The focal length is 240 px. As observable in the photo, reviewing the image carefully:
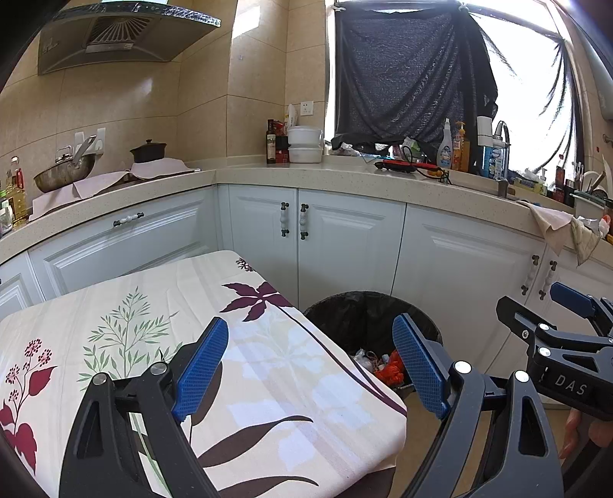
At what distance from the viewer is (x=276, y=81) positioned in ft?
3.488

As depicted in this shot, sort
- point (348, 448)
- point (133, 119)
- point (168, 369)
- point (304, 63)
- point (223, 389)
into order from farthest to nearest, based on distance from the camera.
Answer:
1. point (304, 63)
2. point (133, 119)
3. point (223, 389)
4. point (348, 448)
5. point (168, 369)

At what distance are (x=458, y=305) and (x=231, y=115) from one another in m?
1.179

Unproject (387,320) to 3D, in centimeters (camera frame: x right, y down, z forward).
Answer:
(17.5, 14.2, 49.9)

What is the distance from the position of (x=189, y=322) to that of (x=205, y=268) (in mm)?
175

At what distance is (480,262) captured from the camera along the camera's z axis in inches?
20.08

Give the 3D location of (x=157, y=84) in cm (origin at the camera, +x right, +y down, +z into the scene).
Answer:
(-88.4, -100.4, 85.8)

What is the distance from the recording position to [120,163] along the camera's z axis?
0.866m

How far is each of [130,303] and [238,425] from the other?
311mm

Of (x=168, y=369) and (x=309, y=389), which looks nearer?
(x=168, y=369)

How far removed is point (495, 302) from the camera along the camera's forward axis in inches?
20.20

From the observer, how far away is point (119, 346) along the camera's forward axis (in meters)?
0.236

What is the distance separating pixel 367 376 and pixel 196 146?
1.280 m

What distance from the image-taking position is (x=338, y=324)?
1.679ft

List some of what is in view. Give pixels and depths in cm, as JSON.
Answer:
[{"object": "floral cloth", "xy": [153, 326], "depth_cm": 29.0}, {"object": "bin", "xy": [368, 318], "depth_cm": 52.1}]

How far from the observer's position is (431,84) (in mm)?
837

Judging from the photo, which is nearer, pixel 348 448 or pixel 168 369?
pixel 168 369

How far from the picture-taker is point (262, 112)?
105.7cm
